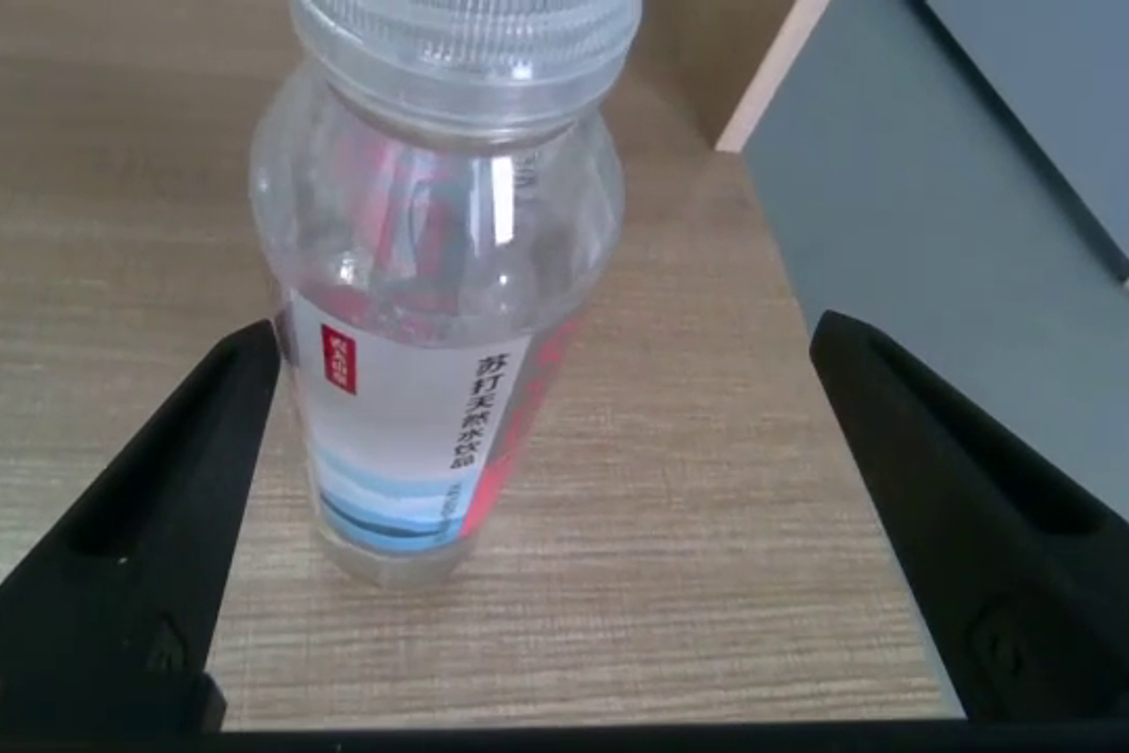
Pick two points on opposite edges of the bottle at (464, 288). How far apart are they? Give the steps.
Actual size: about 4.7 cm
Opposite edges: (273, 272), (581, 299)
Size in the image = sqrt((581 - 273)^2 + (299 - 272)^2) = 309 px
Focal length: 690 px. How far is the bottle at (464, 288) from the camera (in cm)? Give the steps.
Depth = focal length * actual size / size in the image = 690 * 4.7 / 309 = 10.5 cm
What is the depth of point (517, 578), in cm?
23.8
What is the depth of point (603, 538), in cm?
25.1
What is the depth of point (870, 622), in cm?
25.4
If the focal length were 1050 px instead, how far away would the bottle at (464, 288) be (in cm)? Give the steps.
Depth = focal length * actual size / size in the image = 1050 * 4.7 / 309 = 16.0 cm
